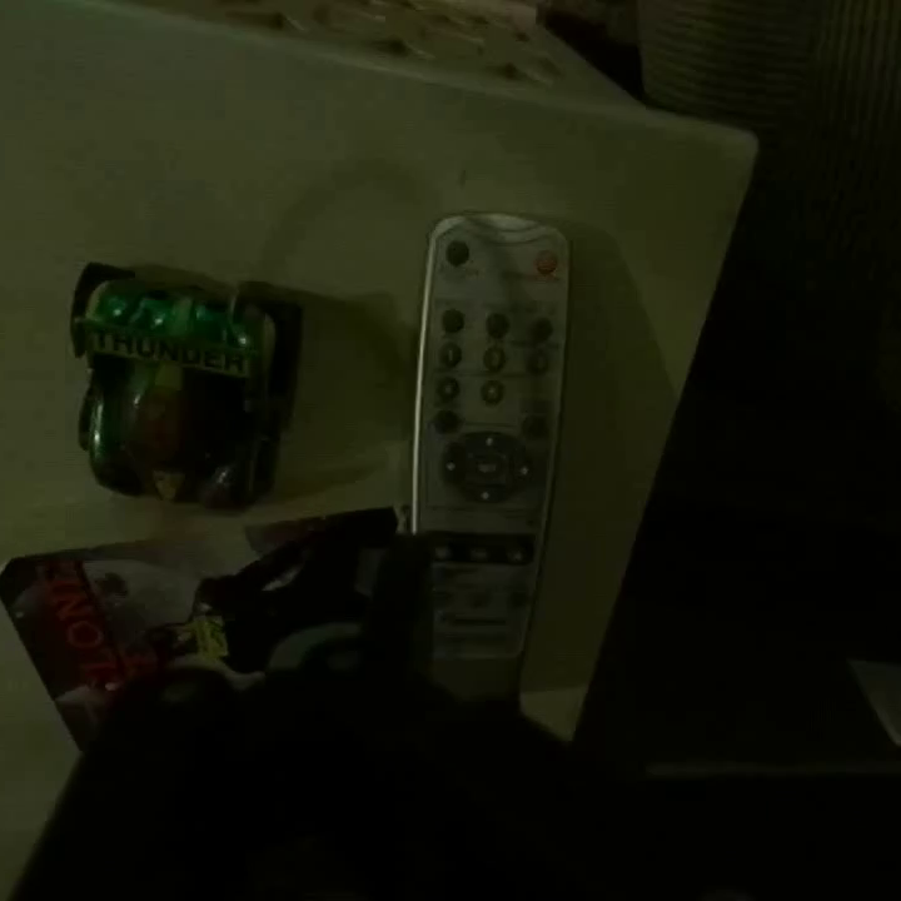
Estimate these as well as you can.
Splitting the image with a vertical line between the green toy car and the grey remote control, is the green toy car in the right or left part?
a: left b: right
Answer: a
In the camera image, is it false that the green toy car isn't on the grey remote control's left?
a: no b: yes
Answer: b
